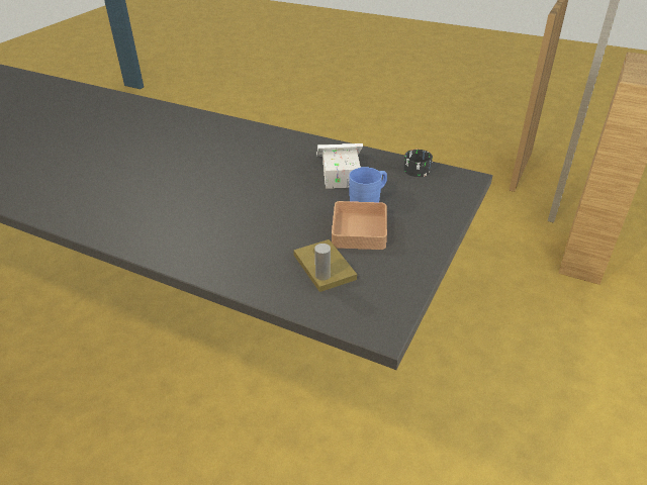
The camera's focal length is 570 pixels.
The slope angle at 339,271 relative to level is 0 degrees.
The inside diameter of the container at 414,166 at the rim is 64mm.
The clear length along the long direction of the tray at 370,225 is 126mm.
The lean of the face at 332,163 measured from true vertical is 90 degrees.
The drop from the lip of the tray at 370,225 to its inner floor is 31mm.
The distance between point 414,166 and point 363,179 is 151mm.
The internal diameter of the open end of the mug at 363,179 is 73mm.
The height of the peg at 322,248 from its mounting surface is 69mm.
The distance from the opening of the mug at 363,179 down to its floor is 63mm.
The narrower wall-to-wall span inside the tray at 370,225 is 113mm.
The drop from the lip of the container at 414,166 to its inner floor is 34mm.
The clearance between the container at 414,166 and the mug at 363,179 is 95mm.
